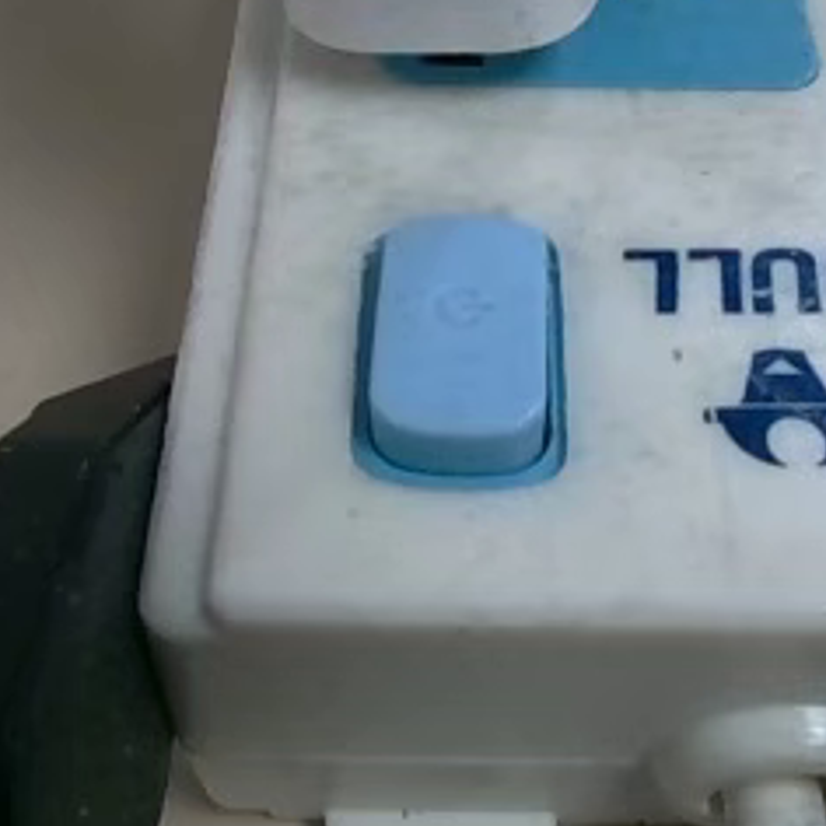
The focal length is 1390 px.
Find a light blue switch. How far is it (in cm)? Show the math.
Pixel: (463, 281)
Edge pixels: (369, 346), (551, 346)
Size in pixels = 551 - 369 = 182 px
True size: about 1.1 cm
Depth = focal length * true size / size in pixels = 1390 * 1.1 / 182 = 8.4 cm
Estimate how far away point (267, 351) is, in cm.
8.8
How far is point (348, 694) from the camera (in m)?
0.08
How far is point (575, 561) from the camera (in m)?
0.08
